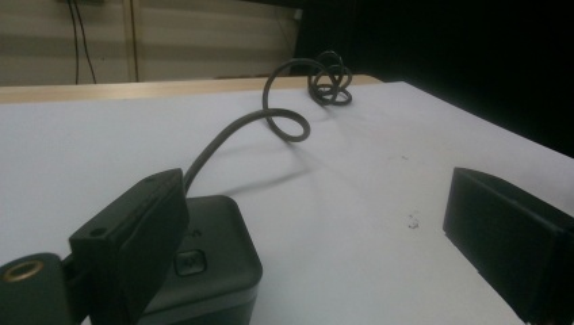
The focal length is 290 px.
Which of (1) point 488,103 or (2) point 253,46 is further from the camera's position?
(2) point 253,46

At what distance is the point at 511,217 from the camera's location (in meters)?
0.07

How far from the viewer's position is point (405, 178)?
1.100ft

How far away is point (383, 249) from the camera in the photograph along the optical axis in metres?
0.24

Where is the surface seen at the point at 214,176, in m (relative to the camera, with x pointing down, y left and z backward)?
(0.013, 0.066, -0.267)

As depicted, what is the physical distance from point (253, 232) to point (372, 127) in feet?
0.90

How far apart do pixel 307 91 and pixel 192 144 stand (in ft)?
0.82

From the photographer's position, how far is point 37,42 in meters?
1.07

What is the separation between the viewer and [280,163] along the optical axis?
1.006ft

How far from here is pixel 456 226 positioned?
8.9 cm

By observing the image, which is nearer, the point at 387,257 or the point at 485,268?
the point at 485,268

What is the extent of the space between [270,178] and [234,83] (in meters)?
0.28

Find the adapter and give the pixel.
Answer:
(217, 264)

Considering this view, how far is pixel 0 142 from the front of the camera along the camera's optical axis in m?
0.25

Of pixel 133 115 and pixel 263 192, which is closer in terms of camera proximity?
pixel 263 192

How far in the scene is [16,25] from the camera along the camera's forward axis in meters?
1.02

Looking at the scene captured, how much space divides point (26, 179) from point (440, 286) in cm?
32.2

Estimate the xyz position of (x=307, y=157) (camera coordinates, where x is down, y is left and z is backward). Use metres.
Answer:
(-0.006, -0.023, -0.326)
